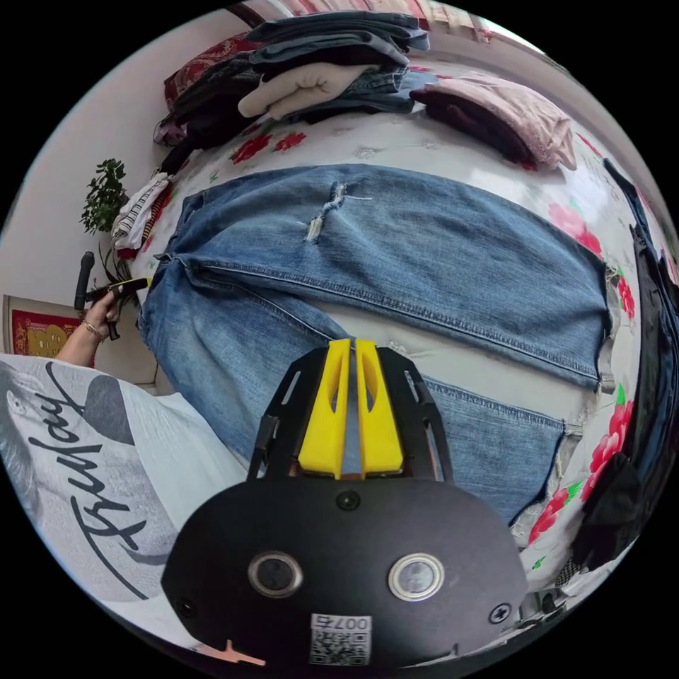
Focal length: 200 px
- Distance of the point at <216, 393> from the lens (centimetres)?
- 30.1 cm
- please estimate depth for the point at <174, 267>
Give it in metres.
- 0.300 m
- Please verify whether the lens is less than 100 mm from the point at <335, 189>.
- No
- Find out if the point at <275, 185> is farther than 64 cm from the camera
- No
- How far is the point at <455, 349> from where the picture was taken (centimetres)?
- 22.5 cm
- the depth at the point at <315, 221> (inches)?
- 10.6 in
